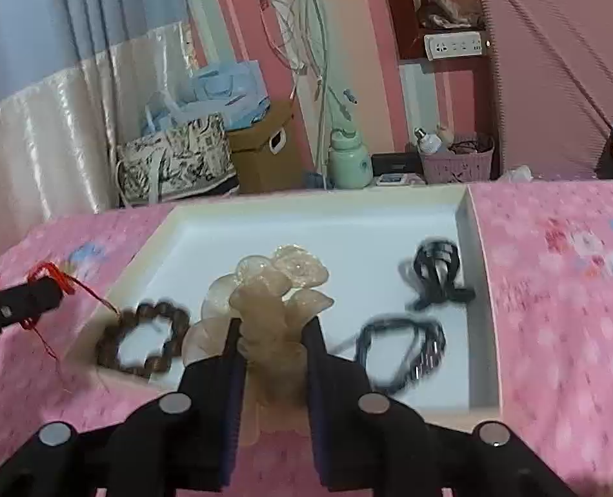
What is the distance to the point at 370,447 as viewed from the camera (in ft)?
0.221

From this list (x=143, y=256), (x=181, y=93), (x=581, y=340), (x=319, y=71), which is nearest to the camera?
(x=581, y=340)

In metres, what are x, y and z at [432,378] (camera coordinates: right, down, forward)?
(0.085, 0.087, 0.246)

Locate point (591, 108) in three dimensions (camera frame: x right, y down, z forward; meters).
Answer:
(0.675, -0.308, 0.709)

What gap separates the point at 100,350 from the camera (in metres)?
0.313

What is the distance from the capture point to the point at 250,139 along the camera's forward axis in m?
0.858

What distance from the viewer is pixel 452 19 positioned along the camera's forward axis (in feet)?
2.662

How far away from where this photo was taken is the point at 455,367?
0.249 metres

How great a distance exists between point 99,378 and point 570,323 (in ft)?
1.163

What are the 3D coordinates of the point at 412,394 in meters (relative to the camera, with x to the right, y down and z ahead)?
(0.069, 0.095, 0.239)

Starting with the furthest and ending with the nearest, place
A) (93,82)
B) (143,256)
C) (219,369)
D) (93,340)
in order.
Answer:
(93,82) → (143,256) → (93,340) → (219,369)

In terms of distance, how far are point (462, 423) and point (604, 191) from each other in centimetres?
32.6

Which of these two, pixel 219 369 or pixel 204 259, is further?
pixel 204 259

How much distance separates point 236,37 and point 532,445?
1.092m

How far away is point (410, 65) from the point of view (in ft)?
2.987

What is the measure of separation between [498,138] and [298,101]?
54.4 cm

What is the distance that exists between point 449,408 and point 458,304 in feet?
0.295

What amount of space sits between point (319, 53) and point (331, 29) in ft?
0.241

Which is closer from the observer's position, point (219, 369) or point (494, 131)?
point (219, 369)

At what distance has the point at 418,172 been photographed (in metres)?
1.037

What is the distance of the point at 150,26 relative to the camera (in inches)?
35.16

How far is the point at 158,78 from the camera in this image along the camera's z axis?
98.1 cm

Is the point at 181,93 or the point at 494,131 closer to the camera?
the point at 494,131
